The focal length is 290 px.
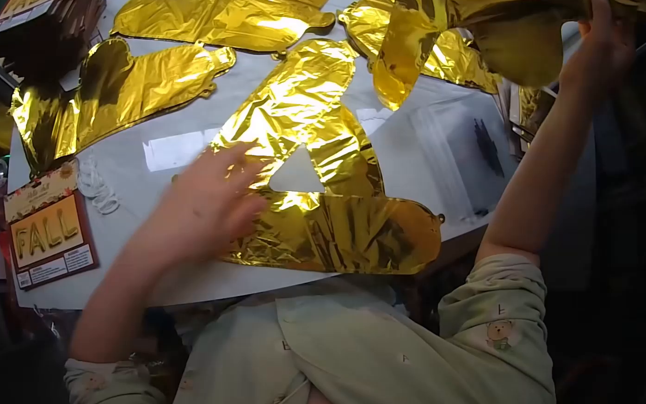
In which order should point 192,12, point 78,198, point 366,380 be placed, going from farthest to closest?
point 192,12 → point 78,198 → point 366,380

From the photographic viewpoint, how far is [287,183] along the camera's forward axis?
0.378 meters

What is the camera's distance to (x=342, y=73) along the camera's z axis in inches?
16.65

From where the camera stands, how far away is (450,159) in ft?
1.457

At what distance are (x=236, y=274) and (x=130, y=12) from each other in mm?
499

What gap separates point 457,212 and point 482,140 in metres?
0.160

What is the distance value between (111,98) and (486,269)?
59.0cm

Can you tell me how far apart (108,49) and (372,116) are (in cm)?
47.6

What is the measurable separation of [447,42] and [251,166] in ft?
1.569

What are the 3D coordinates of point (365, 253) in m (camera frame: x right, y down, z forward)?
(0.059, 0.072, 0.389)

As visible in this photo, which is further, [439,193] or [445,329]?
[439,193]

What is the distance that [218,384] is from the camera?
0.233 meters

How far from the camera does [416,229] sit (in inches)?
16.19

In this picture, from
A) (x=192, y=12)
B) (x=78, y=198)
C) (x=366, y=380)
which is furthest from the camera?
(x=192, y=12)

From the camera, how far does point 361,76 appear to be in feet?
1.409

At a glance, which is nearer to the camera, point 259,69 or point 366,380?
point 366,380

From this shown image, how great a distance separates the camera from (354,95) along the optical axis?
42.1 cm

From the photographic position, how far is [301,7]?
41.7cm

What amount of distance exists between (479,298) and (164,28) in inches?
24.39

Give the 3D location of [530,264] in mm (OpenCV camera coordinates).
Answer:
(256, 82, 275)

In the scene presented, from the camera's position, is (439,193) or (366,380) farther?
(439,193)

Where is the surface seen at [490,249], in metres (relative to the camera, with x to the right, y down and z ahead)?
(0.230, 0.070, 0.338)

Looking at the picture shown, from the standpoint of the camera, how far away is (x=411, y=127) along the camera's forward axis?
1.432 feet
